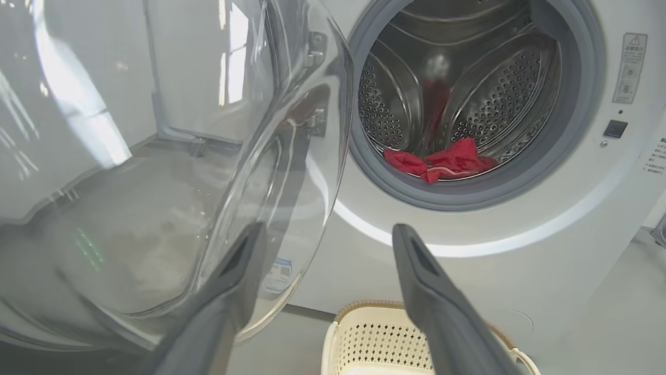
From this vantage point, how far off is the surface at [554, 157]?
15.7 in
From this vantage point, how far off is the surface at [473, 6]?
21.7 in
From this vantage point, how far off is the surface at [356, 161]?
18.1 in
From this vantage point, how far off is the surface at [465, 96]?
26.5 in
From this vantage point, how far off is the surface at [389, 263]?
20.2 in
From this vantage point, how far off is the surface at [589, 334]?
25.9 in
